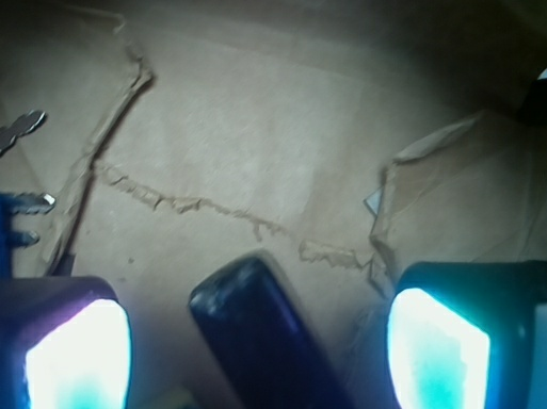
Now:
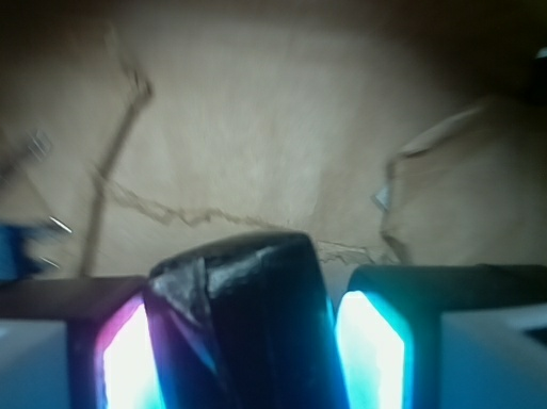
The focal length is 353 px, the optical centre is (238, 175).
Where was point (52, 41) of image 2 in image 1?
[63, 23]
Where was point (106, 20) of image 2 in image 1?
[117, 9]
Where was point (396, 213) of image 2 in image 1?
[386, 219]
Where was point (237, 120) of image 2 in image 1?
[235, 115]
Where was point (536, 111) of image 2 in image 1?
[530, 130]
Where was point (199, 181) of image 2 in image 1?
[192, 170]
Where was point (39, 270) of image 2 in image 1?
[21, 243]
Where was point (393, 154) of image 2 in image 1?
[387, 161]
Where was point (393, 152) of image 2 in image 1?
[387, 159]
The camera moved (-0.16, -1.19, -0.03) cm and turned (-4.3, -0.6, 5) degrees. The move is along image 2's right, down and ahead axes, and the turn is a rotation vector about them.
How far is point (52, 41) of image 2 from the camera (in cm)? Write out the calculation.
In image 1: (63, 23)
Lens distortion: too large to triangulate
Estimated depth ≈ 12.8 cm
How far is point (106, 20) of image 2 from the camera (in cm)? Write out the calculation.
In image 1: (117, 9)
Lens distortion: small
With the camera's turn undone = (117, 9) rotated by (4.3, 0.6, -5) degrees = (101, -12)
Parallax in y = -12 − 20 = -32 px
Pixels from centre = -12 − 175 = -187 px
Depth = (focal length × move down − pixels from centre × move ahead) / parallax = (353 × (-1.19) − (-187) × (-0.03)) / (-32) = (-420.07 − 5.61) / (-32) = -425.68 / (-32) = 13.3 cm
